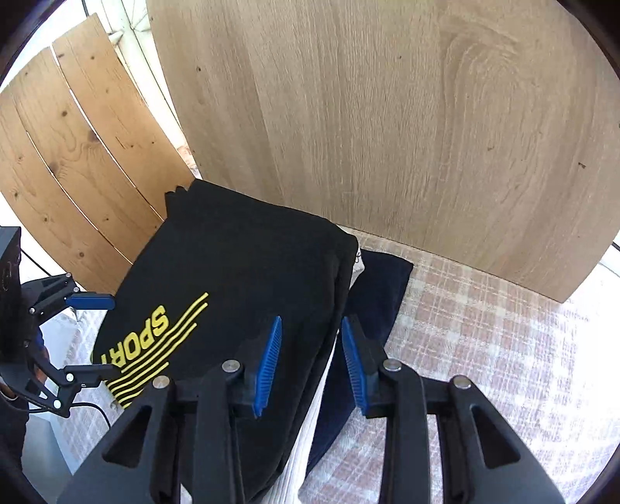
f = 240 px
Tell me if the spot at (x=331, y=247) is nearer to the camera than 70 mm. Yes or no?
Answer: no
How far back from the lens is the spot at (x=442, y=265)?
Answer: The range from the camera to the spot at (x=442, y=265) is 232 mm.
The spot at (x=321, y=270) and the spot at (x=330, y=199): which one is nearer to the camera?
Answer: Between the spot at (x=321, y=270) and the spot at (x=330, y=199), the one that comes first in depth is the spot at (x=321, y=270).
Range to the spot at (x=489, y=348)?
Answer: The camera depth at the spot at (x=489, y=348) is 169 mm.
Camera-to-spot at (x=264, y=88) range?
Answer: The spot at (x=264, y=88) appears at a camera distance of 201 mm.
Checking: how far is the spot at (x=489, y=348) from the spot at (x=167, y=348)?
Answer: The actual distance between the spot at (x=489, y=348) and the spot at (x=167, y=348) is close to 289 mm.
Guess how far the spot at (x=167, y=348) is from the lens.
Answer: Seen from the camera, the spot at (x=167, y=348) lies at a depth of 160 mm.
